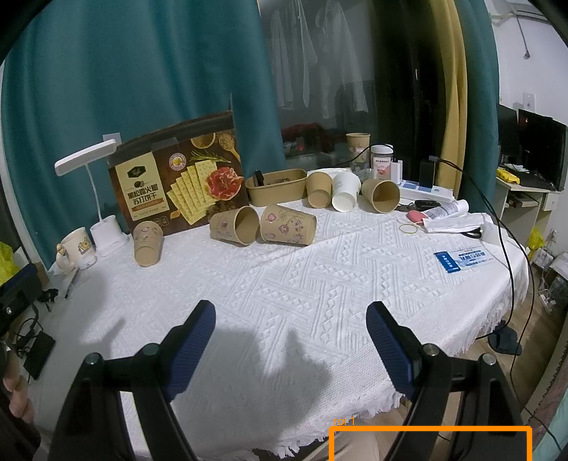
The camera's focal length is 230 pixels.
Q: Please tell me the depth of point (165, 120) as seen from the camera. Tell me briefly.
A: The camera's distance to point (165, 120) comes out to 513 mm.
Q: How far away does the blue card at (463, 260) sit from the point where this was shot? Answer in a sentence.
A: The blue card at (463, 260) has a depth from the camera of 292 mm.
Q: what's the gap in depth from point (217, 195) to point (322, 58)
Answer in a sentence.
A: With point (217, 195) set to zero depth, point (322, 58) sits at 551 mm.
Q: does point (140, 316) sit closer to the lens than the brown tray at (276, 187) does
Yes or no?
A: yes
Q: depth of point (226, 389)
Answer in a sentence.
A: From where the picture was taken, point (226, 389) is about 192 mm away.
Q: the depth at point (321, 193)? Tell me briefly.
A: Point (321, 193) is at a depth of 516 mm.
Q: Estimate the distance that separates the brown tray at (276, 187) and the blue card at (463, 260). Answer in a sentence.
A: The distance from the brown tray at (276, 187) to the blue card at (463, 260) is 453 mm.
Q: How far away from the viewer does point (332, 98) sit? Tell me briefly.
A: The photo places point (332, 98) at a depth of 1213 mm.
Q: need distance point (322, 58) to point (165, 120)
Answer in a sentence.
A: Taking depth into account, point (322, 58) and point (165, 120) are 1087 mm apart.
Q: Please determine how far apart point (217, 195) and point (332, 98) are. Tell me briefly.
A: The distance from point (217, 195) to point (332, 98) is 1104 mm.
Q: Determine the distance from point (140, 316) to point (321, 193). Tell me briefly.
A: Between point (140, 316) and point (321, 193), the distance is 447 mm.
